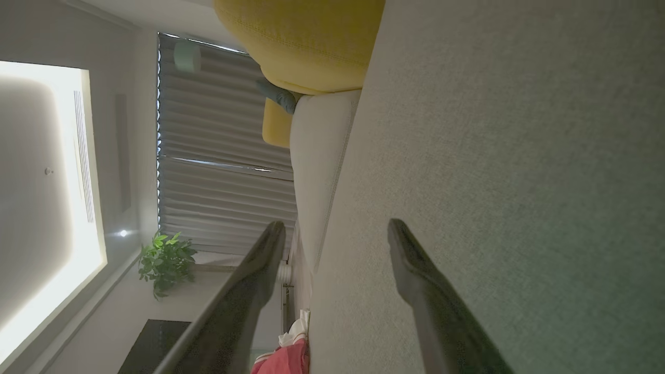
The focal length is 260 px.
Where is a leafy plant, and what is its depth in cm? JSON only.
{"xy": [167, 260], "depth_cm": 317.4}
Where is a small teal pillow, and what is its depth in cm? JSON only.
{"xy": [287, 100], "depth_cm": 229.0}
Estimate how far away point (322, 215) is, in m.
0.71
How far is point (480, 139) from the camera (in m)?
0.14
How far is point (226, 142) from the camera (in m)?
3.65
